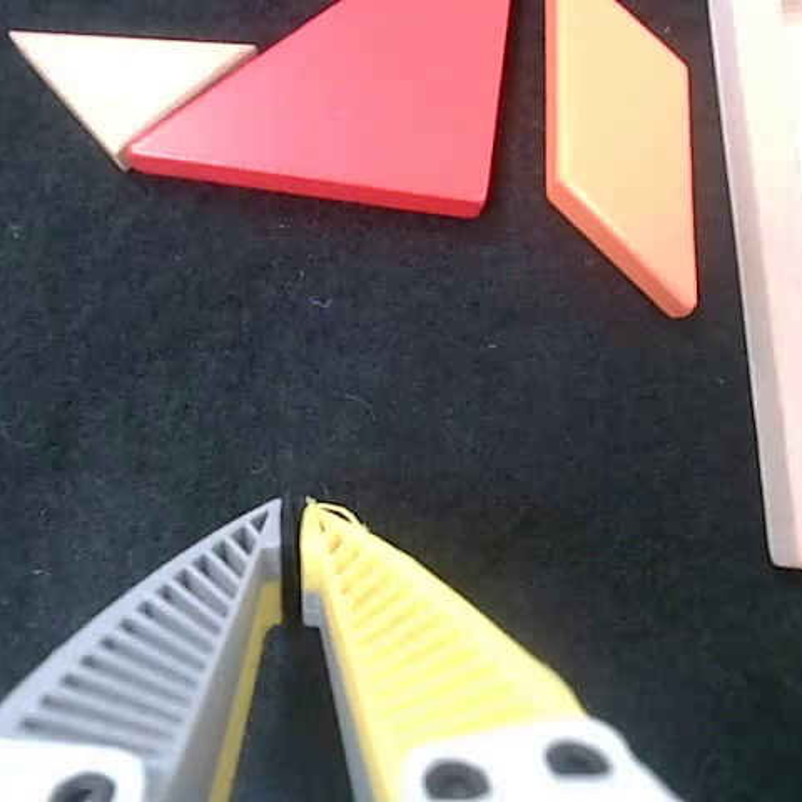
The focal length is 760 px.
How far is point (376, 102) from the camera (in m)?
0.152
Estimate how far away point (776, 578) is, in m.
0.140
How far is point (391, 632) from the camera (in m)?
0.099
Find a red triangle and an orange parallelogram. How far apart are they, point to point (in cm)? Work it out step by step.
Red triangle: pixel (380, 101), depth ≈ 15.2 cm
Orange parallelogram: pixel (617, 141), depth ≈ 14.7 cm
Difference across the image ≈ 4.6 cm
Depth difference = 15.2 - 14.7 = 0.5 cm
Straight-line distance = √(difference across the image² + depth difference²) = √(4.6² + 0.5²) = 4.6 cm
